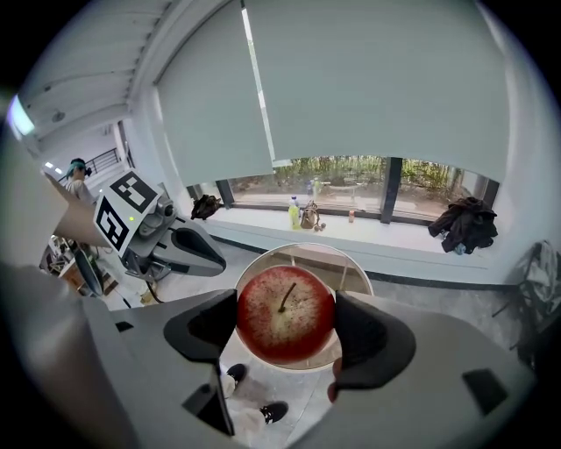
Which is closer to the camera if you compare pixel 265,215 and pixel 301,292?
Pixel 301,292.
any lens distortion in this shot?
Yes, it's a wide fisheye-style view with curved lines and dark corners.
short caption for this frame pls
Gripper view of a red apple indoors
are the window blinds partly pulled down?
Yes, they cover most of the windows, leaving a strip of greenery visible below.
